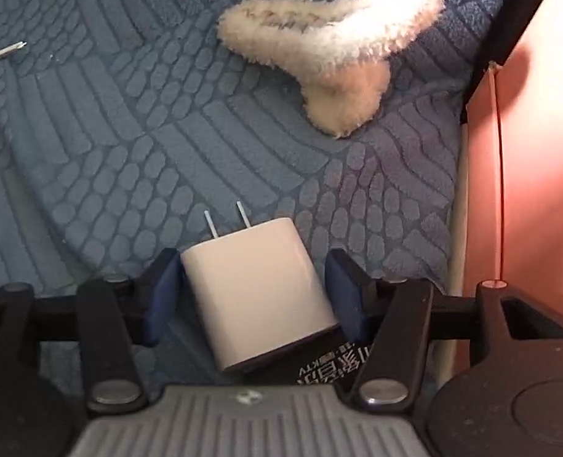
For this image, determine the depth of the spot at (x=283, y=48). A rough figure will do. Answer in a sentence.
The scene depth at the spot at (x=283, y=48) is 19 cm.
Need the closer of the spot at (x=430, y=62) and the spot at (x=527, y=309) to the camera. Answer in a sentence.
Of the spot at (x=430, y=62) and the spot at (x=527, y=309), the shallower in depth is the spot at (x=527, y=309).
Depth comparison between the spot at (x=135, y=156) and the spot at (x=2, y=385): which is farther? Answer in a sentence.
When the spot at (x=135, y=156) and the spot at (x=2, y=385) are compared by camera distance, the farther is the spot at (x=135, y=156).
Straight-line distance, the spot at (x=135, y=156) to the spot at (x=259, y=118)? A rough figure will do. Answer in a sentence.
The vector from the spot at (x=135, y=156) to the spot at (x=259, y=118) has a length of 6 cm.
Work out how far the spot at (x=283, y=48) is from the spot at (x=527, y=309). A rough figure will do. Answer in a sentence.
The spot at (x=283, y=48) and the spot at (x=527, y=309) sit about 15 cm from each other.
I'd like the distance from the camera to the spot at (x=259, y=118). A rough figure will do. Answer in a sentence.
The range from the camera to the spot at (x=259, y=118) is 21 cm.
